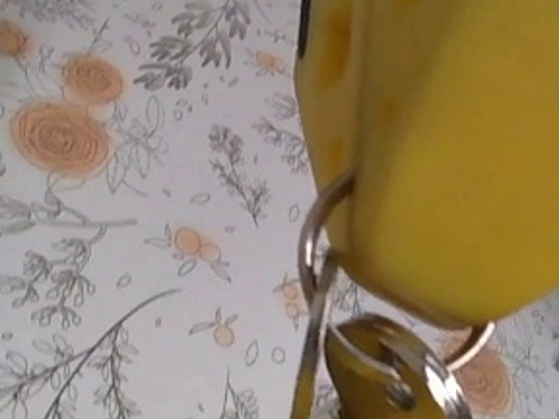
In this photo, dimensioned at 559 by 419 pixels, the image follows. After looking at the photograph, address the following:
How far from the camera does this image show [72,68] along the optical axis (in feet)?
1.08

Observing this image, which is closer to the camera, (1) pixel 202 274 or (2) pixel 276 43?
(1) pixel 202 274

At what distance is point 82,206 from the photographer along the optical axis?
285mm

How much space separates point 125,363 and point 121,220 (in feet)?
0.20

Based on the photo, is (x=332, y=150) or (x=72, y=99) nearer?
(x=332, y=150)

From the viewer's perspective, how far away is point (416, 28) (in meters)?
0.06

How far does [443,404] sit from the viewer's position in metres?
0.07

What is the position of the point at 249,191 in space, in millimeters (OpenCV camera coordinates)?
(-13, -8, 334)

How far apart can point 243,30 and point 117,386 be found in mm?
226

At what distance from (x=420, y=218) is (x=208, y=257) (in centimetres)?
24.0

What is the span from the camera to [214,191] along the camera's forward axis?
0.32 metres

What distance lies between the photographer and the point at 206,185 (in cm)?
32.4

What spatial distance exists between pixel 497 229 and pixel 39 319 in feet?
0.70

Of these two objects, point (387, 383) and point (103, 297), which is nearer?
point (387, 383)

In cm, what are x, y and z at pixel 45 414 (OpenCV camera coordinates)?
(-7.2, 6.3, 23.0)

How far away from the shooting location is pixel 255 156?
35.0 centimetres

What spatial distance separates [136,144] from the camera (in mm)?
319
